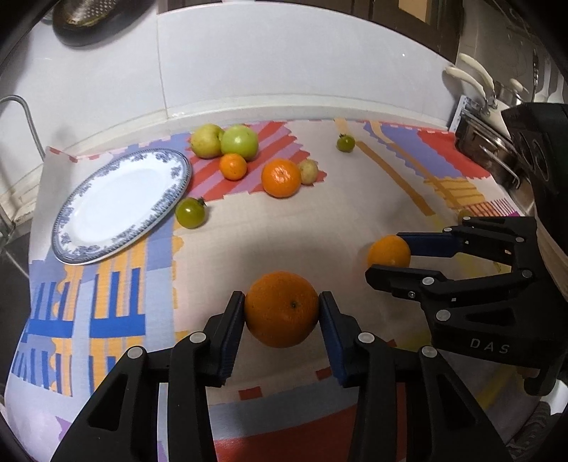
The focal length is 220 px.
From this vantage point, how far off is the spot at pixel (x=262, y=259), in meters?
around 0.178 meters
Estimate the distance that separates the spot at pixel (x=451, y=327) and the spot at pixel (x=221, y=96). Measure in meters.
around 0.412 meters
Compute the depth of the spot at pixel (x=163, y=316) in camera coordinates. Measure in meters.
around 0.140 meters
